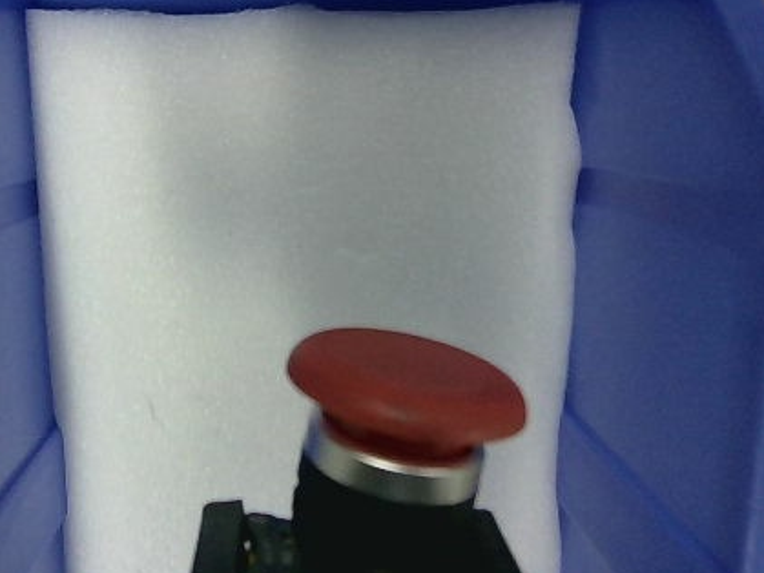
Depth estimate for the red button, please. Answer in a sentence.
The estimated depth of the red button from the camera is 14.0 cm.
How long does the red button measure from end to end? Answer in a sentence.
The physical length of the red button comes to roughly 4.2 cm.
